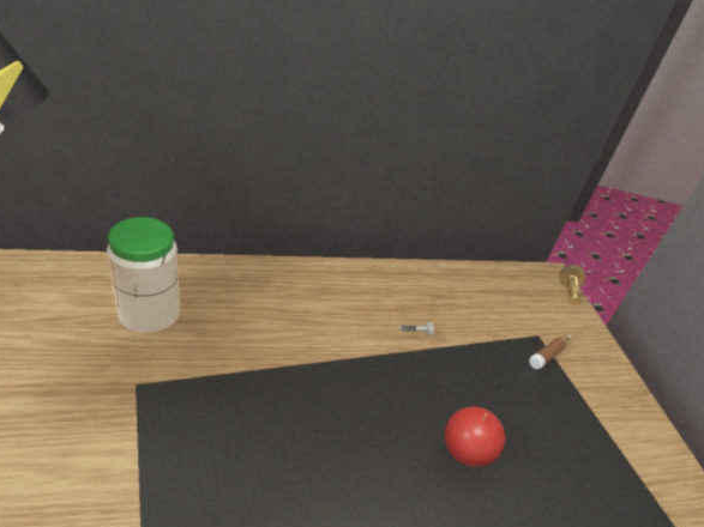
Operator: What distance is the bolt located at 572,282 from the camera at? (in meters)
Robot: about 0.876 meters
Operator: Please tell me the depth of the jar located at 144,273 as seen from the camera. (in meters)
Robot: about 0.629 meters
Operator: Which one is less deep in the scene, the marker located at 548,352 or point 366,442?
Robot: point 366,442
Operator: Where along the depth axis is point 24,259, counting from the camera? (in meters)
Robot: about 0.759 meters
